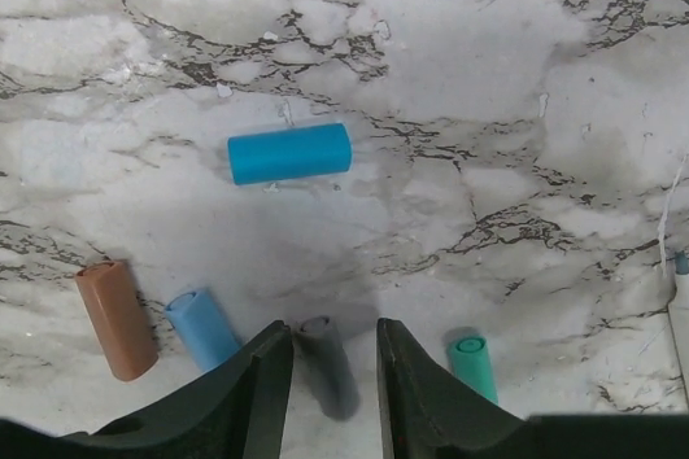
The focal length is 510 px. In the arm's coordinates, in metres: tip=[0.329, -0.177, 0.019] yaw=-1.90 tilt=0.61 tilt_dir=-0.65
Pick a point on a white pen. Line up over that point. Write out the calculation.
White pen: pixel (688, 311)
Where the gripper would land: (331, 327)
Offset right in the picture ~ 0.127 m
Offset up in the picture ~ -0.005 m, after correcting for the viewing angle (in raw pixels, the point is above the landing spot)
Picture right, in the arm's axes = (cos(yaw), sin(yaw)) = (cos(-1.90), sin(-1.90)) = (-0.323, -0.946)
Picture up, in the arm's axes = (-sin(yaw), cos(yaw)) = (0.946, -0.323)
Move = offset right * picture right + offset up * picture up = 0.127 * (-0.323, -0.946) + (-0.005) * (0.946, -0.323) = (-0.046, -0.119) m
Goal = tip + move = (0.329, -0.177) + (-0.046, -0.119) = (0.283, -0.296) m
Distance to move = sqrt((-0.046)**2 + (-0.119)**2) = 0.128 m
Lined up already (within 0.02 m)? 0.128 >= 0.02, so no
